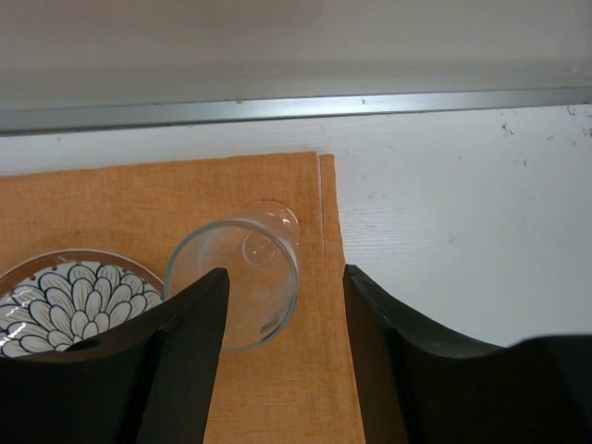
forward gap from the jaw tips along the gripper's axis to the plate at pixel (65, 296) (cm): 8.4
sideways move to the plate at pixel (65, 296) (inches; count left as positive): 8.2
